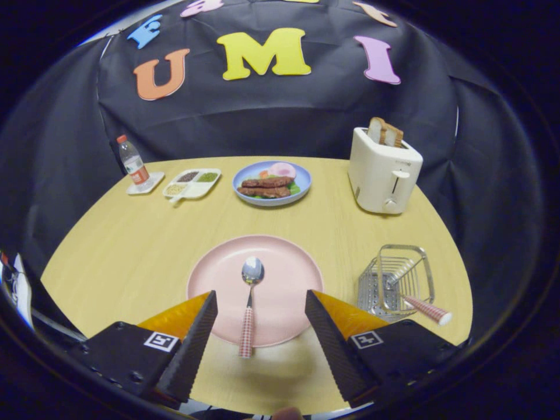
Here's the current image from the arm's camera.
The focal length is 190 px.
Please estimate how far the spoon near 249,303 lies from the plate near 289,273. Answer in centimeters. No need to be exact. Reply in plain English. The Euclidean distance from the spoon near 249,303 to the plate near 289,273 measures 8 centimeters.
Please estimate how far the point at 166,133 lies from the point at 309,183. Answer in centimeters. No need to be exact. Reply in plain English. The Euclidean distance from the point at 166,133 to the point at 309,183 measures 70 centimeters.
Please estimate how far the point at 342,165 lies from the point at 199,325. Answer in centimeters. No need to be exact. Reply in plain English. The Euclidean distance from the point at 342,165 to the point at 199,325 measures 62 centimeters.
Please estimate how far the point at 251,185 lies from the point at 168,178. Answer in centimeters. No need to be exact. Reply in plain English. The Euclidean distance from the point at 251,185 to the point at 168,178 measures 33 centimeters.
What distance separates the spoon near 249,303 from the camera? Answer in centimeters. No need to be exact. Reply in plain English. In this image, the depth of the spoon near 249,303 is roughly 22 centimeters.
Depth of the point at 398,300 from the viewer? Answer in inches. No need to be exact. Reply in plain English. Seen from the camera, the point at 398,300 lies at a depth of 8 inches.
